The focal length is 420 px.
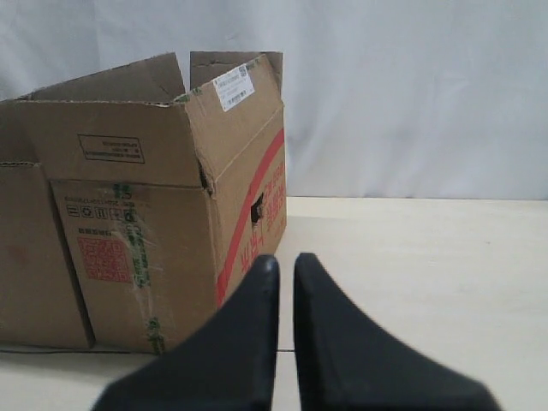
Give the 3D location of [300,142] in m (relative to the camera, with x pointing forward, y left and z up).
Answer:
(0.667, -0.044, 0.073)

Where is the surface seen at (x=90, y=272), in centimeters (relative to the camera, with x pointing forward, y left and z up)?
(36.6, 15.7, -7.3)

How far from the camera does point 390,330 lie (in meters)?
0.408

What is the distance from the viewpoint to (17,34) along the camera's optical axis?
64.3 centimetres

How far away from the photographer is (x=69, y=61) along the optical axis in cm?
65.1

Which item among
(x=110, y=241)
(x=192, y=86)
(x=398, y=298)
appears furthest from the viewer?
(x=192, y=86)

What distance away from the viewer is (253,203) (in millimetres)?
427

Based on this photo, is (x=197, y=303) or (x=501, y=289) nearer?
(x=197, y=303)

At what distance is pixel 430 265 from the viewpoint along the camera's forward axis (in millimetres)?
506

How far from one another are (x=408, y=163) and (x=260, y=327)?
2.051 feet

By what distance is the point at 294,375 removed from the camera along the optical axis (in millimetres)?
367

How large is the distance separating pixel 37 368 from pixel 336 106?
491 mm

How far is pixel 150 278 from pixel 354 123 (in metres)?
0.405

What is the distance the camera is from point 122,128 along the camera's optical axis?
0.975 feet

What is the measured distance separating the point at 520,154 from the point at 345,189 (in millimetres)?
261

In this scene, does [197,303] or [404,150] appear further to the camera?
[404,150]

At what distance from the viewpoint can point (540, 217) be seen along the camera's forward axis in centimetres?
60.5
